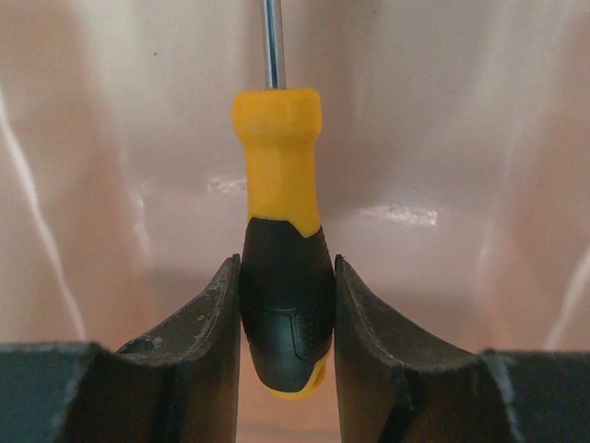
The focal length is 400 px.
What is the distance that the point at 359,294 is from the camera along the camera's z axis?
4.16 inches

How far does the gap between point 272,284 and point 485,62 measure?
0.103 metres

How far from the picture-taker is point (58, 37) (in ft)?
0.453

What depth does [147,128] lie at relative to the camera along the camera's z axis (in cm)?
15.8

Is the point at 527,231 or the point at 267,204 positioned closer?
the point at 267,204

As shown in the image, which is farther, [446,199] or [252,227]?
[446,199]

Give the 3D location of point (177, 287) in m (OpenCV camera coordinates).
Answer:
(-0.059, 0.033, 0.198)

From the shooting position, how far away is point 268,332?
0.405 feet

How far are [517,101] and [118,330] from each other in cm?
19.4

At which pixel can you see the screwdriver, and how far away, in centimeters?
(277, 166), 11.4 centimeters

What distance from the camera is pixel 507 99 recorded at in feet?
0.451

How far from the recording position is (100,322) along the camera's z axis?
0.181m

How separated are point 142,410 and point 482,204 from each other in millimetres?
147

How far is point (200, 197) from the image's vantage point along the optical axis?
17.2 centimetres

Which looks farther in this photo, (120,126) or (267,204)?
(120,126)

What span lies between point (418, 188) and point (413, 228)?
0.019 meters

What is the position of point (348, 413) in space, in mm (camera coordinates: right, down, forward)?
(14, 49, 101)

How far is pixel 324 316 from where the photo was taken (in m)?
0.127
